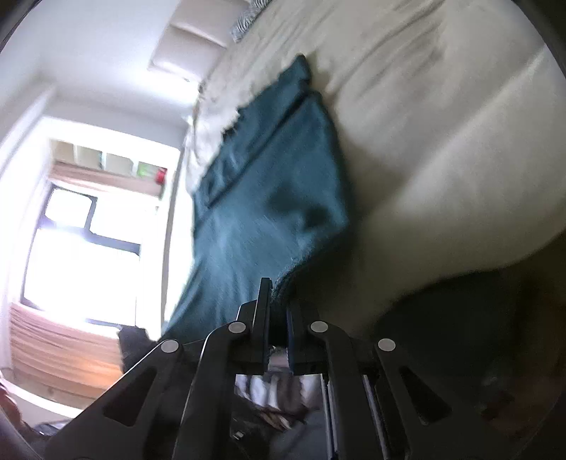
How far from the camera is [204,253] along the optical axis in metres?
0.501

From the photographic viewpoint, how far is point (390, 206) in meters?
0.172

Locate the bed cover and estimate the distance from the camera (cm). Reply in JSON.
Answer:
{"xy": [442, 124], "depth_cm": 13.3}

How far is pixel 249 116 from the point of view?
466 mm

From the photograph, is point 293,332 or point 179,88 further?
point 179,88

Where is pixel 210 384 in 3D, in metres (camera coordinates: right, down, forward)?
(-0.019, 0.044, 0.048)

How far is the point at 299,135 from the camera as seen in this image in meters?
0.302

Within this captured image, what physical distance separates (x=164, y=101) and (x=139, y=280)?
2112mm

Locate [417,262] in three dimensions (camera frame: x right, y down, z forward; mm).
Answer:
(110, 26, 143)

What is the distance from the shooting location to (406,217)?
0.157 metres

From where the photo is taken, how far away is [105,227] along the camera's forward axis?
221.2 centimetres

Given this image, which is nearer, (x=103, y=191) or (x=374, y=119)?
(x=374, y=119)

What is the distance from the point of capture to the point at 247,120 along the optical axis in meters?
0.469

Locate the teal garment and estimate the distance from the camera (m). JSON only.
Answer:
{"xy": [268, 197], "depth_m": 0.328}

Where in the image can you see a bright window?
[82, 248]

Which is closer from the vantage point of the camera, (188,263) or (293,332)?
(293,332)

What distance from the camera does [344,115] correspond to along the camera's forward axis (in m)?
0.236

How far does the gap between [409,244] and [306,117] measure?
233 millimetres

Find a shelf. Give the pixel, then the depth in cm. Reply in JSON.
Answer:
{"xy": [113, 166], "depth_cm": 221.9}

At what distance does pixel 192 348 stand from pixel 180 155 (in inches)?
92.96

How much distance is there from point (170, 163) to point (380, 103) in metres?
2.605
